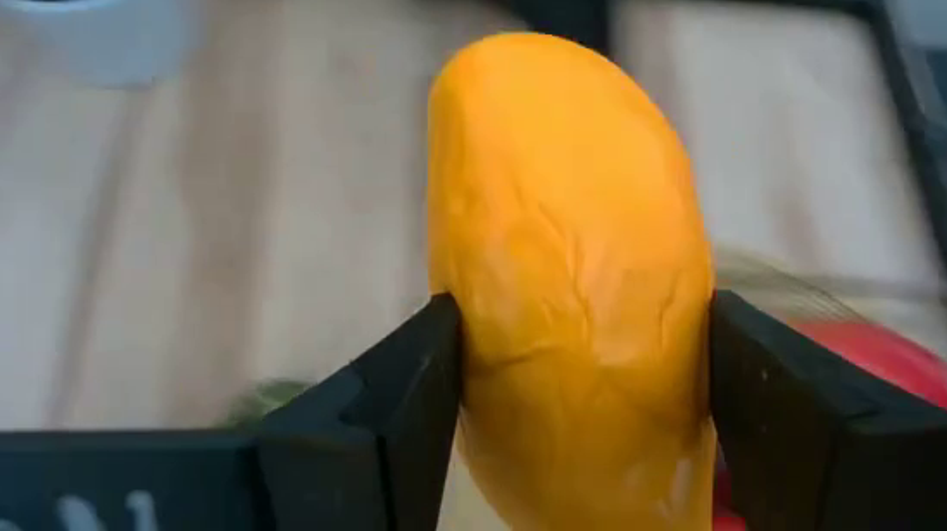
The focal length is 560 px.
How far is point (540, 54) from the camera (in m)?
0.115
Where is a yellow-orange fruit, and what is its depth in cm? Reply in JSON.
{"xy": [571, 256], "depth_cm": 9.3}
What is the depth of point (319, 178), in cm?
38.3
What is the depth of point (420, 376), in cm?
7.5
